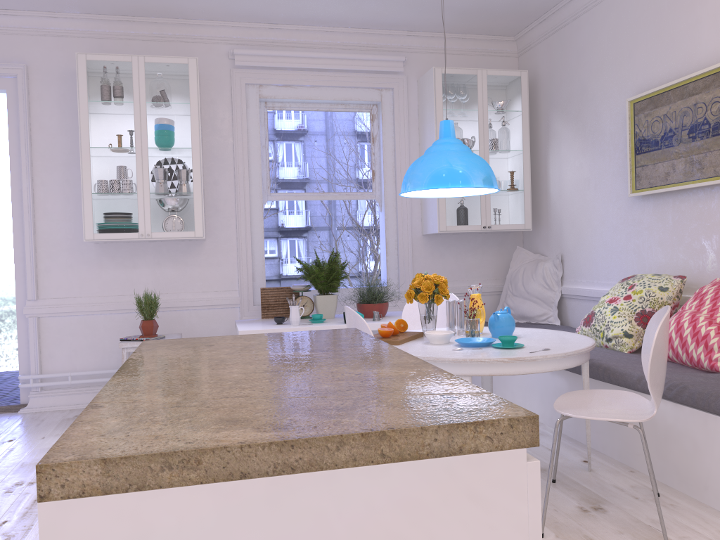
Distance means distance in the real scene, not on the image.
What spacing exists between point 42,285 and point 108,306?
0.49m

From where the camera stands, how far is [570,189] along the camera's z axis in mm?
4787

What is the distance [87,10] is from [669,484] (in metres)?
4.76

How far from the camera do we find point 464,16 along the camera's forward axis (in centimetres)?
491

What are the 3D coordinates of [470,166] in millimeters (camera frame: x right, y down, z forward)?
(581, -548, 3294)

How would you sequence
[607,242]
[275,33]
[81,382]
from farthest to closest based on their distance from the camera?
[275,33] > [81,382] > [607,242]

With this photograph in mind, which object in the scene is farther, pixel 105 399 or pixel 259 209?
pixel 259 209

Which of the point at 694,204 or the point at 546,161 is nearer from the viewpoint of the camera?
the point at 694,204

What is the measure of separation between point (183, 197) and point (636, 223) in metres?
3.11

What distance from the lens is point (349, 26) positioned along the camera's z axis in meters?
5.05

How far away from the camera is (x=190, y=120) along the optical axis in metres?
4.50

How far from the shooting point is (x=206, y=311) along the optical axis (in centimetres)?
492

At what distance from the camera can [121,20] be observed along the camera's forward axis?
15.4 ft

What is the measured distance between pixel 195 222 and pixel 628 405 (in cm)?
315

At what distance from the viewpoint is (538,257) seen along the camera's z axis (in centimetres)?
523

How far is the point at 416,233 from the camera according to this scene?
5.32 m

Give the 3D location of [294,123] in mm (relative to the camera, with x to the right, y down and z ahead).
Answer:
(-549, -1225, 5209)

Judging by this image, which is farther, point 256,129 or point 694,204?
point 256,129

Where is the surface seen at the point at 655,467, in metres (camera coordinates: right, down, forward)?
(1.36, 0.91, 2.87)

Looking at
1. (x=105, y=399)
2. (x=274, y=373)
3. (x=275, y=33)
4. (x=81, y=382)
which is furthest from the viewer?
(x=275, y=33)

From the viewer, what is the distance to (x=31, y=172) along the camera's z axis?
15.1ft

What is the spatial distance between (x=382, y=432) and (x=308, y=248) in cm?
769

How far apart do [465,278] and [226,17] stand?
2.86m
